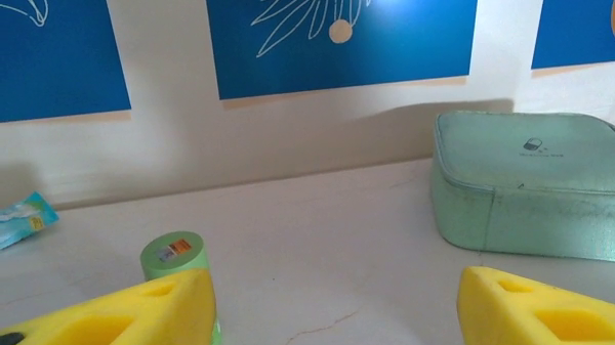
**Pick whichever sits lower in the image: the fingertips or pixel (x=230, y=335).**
Pixel (x=230, y=335).

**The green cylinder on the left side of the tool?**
Yes.

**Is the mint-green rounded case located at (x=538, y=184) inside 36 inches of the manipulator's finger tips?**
Yes.

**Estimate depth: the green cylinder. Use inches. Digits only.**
12.5

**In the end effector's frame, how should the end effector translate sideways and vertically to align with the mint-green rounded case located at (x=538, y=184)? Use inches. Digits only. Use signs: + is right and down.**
8.8, 6.3

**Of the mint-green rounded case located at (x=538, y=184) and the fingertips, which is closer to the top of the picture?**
The mint-green rounded case located at (x=538, y=184).

